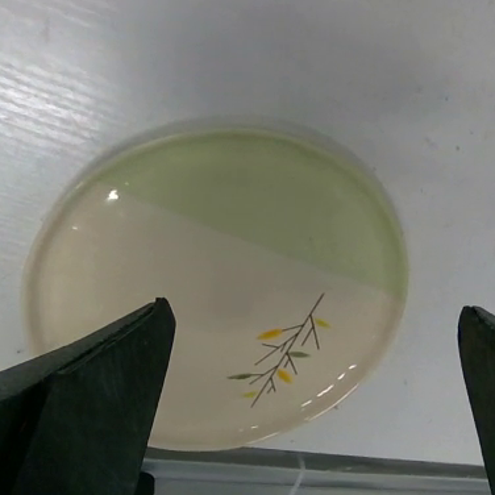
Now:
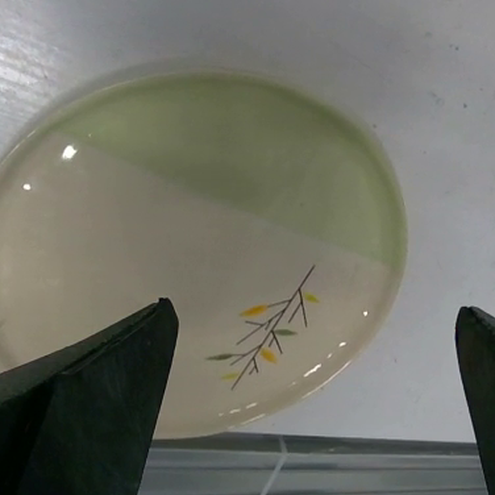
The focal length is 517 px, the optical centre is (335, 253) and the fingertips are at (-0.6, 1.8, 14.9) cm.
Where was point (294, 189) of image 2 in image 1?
[303, 226]
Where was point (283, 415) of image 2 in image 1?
[300, 432]
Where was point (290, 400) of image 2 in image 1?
[305, 418]
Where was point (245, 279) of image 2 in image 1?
[261, 306]
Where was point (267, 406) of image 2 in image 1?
[285, 423]
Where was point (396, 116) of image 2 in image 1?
[395, 159]
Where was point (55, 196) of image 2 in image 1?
[99, 236]
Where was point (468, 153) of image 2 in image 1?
[463, 190]
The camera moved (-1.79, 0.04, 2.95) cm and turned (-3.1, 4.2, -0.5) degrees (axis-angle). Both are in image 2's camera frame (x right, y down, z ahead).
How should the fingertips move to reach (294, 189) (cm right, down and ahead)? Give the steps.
In image 1: (303, 226)
Lens distortion: small
Without the rotation = (303, 226) rotated by (3.1, -4.2, 0.5) degrees = (265, 197)
Shift in x = 265 - 294 = -29 px
Pixels from centre = 265 - 335 = -70 px
Depth = (focal length · move right - pixels from centre · move ahead) / shift = (517 · (-1.79) - (-70) · 2.95) / (-29) = (-925.43 - (-206.5)) / (-29) = -718.93 / (-29) = 24.8 cm
Right of the camera = (x - centre x) · depth / focal length = (294 - 335) · 24.8 / 517 = -2.0 cm
Down from the camera = (y - centre y) · depth / focal length = (189 - 253) · 24.8 / 517 = -3.1 cm
Offset = (right, down, depth) - fingertips = (-2.0, -3.1, 24.8) - (-0.6, 1.8, 14.9) = (-1.4, -4.9, 9.9) cm
If I closed now, would that point be between the fingertips? no
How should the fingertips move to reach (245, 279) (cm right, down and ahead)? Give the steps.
In image 1: (261, 306)
Lens distortion: small
Without the rotation = (261, 306) rotated by (3.1, -4.2, 0.5) degrees = (222, 278)
Shift in x = 222 - 245 = -23 px
Pixels from centre = 222 - 335 = -113 px
Depth = (focal length · move right - pixels from centre · move ahead) / shift = (517 · (-1.79) - (-113) · 2.95) / (-23) = (-925.43 - (-333.35)) / (-23) = -592.08 / (-23) = 25.7 cm
Right of the camera = (x - centre x) · depth / focal length = (245 - 335) · 25.7 / 517 = -4.5 cm
Down from the camera = (y - centre y) · depth / focal length = (279 - 253) · 25.7 / 517 = 1.3 cm
Offset = (right, down, depth) - fingertips = (-4.5, 1.3, 25.7) - (-0.6, 1.8, 14.9) = (-3.9, -0.5, 10.8) cm
If I closed now, would that point be between the fingertips? no
